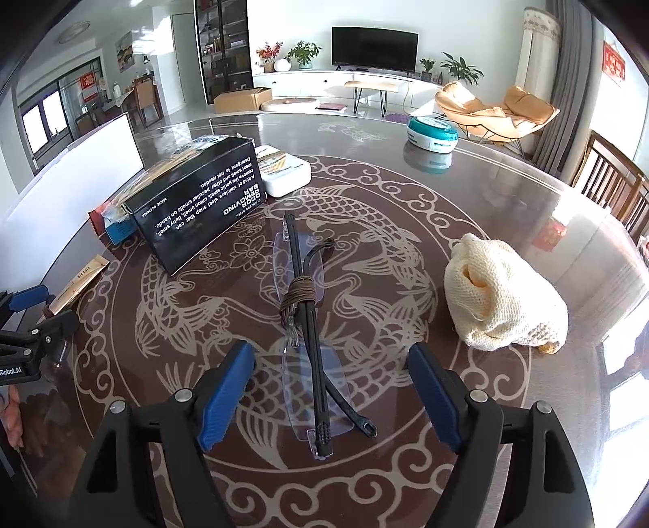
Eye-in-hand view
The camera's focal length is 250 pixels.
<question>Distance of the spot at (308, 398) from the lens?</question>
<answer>~11.3 centimeters.</answer>
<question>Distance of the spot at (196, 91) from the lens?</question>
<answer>~279.0 centimeters.</answer>
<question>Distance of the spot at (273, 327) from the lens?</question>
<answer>~13.7 centimeters.</answer>
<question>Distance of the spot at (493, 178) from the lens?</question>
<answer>~26.0 centimeters.</answer>
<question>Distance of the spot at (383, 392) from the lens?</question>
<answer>~11.4 centimeters.</answer>
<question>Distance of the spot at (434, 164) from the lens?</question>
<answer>~26.6 centimeters.</answer>
